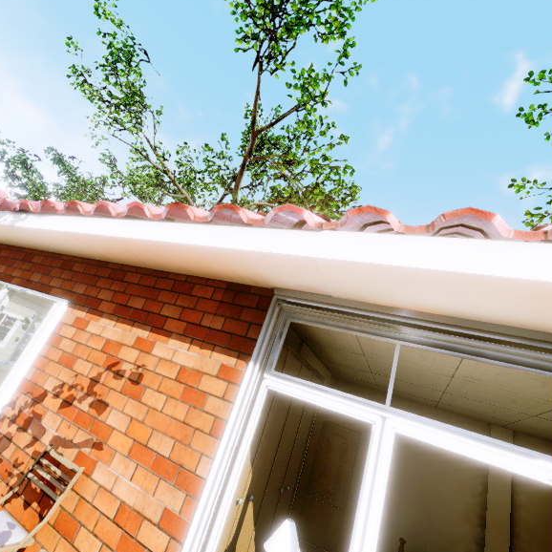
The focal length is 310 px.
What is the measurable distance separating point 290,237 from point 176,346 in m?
1.48

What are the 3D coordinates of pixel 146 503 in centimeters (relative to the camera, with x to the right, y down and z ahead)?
(-91, 159, 212)

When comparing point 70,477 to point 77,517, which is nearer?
point 77,517

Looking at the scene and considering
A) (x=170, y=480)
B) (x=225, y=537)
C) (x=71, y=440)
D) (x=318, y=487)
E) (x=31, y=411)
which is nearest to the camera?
(x=170, y=480)

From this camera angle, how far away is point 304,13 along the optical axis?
28.0ft

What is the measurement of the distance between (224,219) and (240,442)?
1.69 meters

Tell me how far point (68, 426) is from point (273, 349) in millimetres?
1992

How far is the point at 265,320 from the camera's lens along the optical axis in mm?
2471

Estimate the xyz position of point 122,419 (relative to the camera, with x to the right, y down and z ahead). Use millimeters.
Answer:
(-1273, 1192, 2511)

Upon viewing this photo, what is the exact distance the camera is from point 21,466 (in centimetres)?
264

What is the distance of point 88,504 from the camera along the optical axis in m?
2.26

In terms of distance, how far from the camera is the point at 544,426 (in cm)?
425

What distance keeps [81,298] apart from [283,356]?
7.95ft

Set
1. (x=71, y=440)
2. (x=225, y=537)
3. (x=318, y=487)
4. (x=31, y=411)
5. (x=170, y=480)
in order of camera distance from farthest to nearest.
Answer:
(x=318, y=487) > (x=31, y=411) > (x=71, y=440) > (x=225, y=537) > (x=170, y=480)

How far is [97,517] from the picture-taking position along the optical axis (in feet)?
7.19

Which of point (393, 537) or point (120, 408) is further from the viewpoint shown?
point (393, 537)

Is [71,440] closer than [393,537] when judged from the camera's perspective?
Yes

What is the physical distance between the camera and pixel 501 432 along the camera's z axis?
208 inches

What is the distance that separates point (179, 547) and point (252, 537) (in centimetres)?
117

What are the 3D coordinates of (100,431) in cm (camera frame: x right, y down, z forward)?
(-147, 130, 253)

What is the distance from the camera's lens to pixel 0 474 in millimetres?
2676

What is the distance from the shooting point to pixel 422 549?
16.3 ft

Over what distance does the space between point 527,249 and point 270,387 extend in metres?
1.74
